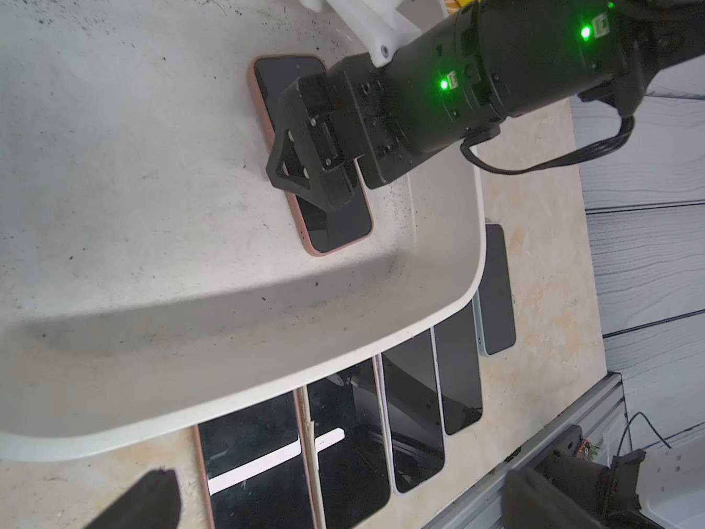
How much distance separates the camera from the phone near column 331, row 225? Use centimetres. 28.9 cm.
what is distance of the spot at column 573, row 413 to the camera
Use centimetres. 54.6 cm.
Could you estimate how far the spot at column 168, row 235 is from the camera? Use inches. 8.6 in.
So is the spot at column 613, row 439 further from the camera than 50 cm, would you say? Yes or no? Yes.
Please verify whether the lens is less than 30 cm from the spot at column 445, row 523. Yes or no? No.
